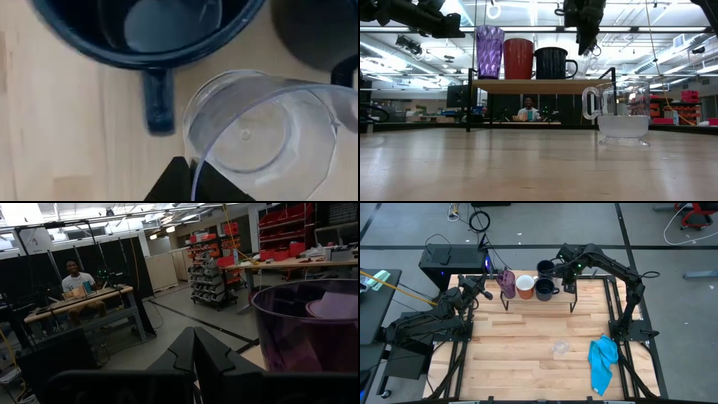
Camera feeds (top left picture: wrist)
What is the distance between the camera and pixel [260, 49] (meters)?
0.339

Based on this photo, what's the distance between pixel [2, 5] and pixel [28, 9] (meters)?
0.032

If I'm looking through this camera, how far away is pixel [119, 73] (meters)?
0.345

